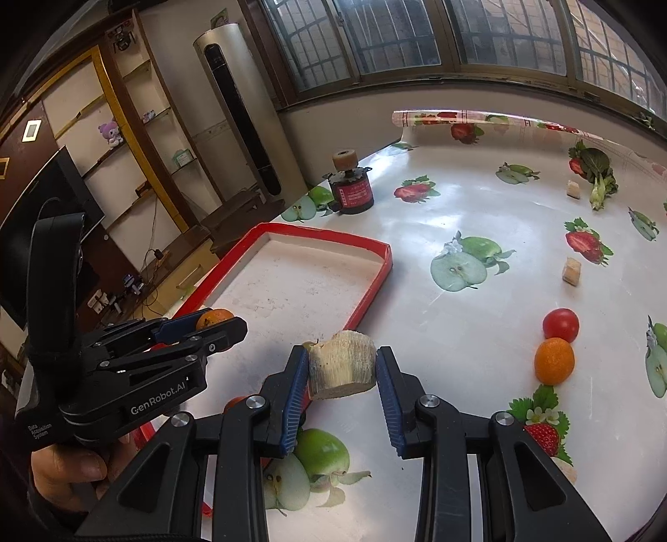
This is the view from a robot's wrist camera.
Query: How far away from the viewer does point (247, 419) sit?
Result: 67 millimeters
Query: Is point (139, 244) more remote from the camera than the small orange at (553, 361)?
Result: yes
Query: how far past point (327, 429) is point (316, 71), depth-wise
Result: 1289 millimeters
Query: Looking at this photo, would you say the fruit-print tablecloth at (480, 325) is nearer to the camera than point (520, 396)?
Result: no
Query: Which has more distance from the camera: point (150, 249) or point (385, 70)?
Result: point (150, 249)
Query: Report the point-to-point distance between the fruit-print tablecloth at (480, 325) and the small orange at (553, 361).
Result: 76 millimeters
